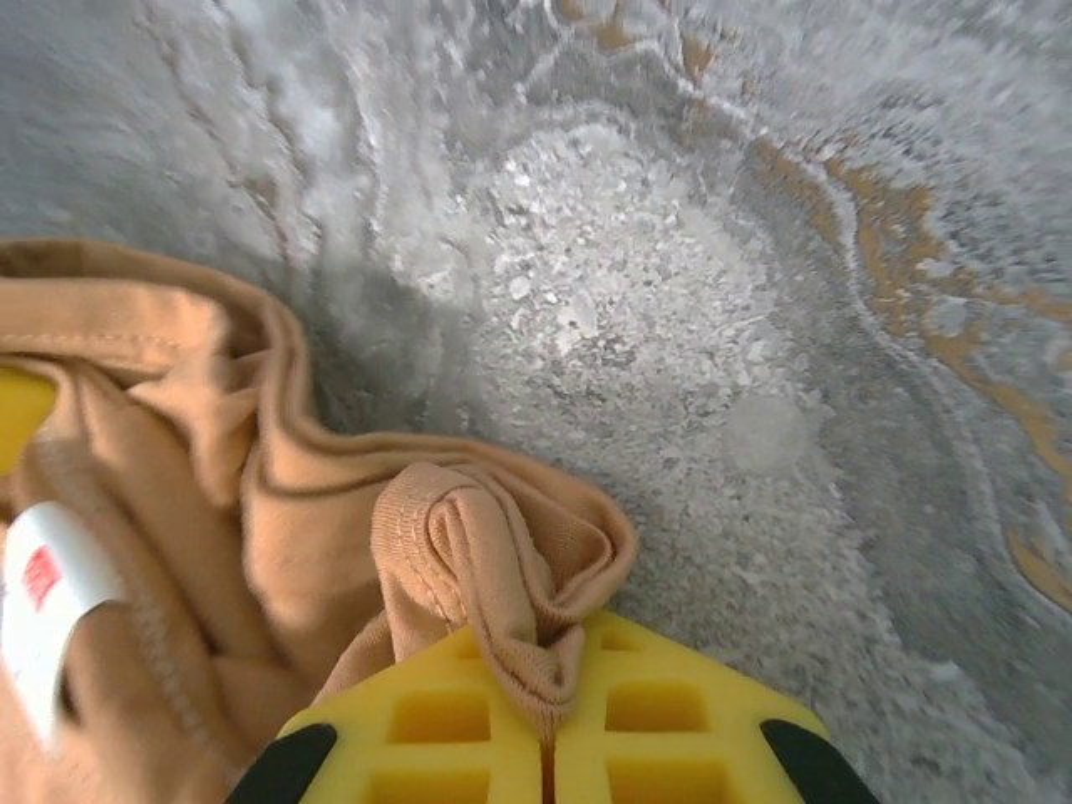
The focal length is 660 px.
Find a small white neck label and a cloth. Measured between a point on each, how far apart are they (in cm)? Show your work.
Small white neck label: pixel (61, 577), depth ≈ 10.6 cm
Cloth: pixel (292, 556), depth ≈ 10.6 cm
Gap across the image ≈ 3.9 cm
Depth gap = 10.6 − 10.6 = 0.0 cm
Straight-line distance = √(gap across the image² + depth gap²) = √(3.9² + 0.0²) = 3.9 cm
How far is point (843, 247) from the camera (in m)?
0.094
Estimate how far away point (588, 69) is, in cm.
11.0
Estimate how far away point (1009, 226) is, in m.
0.086
